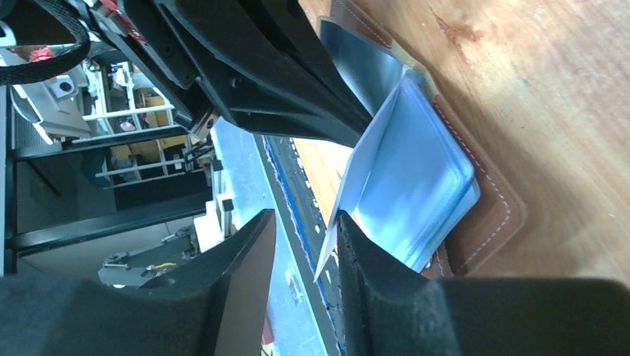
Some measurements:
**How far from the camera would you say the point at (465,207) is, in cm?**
roughly 12.1 cm

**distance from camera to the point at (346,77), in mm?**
roughly 191 mm

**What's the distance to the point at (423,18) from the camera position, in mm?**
roughly 144 mm

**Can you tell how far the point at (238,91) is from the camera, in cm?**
roughly 17.2 cm

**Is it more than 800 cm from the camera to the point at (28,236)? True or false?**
false

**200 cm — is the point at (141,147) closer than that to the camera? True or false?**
false

